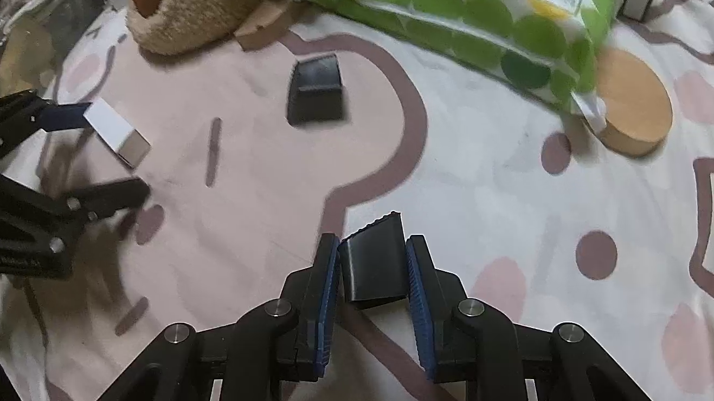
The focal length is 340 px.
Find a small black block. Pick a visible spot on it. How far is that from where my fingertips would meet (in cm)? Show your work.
Where the fingertips would meet: pixel (375, 251), depth ≈ 12.9 cm
Small black block: pixel (314, 86), depth ≈ 15.4 cm
Ahead = object depth − fingertip depth = 15.4 − 12.9 = 2.5 cm
Right of the fingertips ≈ -2.9 cm
Down from the fingertips ≈ -7.1 cm
Total distance = √(ahead² + right² + down²) = √(2.5² + (-2.9)² + (-7.1)²) = 8.1 cm
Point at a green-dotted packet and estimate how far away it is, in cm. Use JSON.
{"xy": [522, 11], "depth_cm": 12.8}
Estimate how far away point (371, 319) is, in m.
0.13
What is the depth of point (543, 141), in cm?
15.2
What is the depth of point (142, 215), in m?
0.15
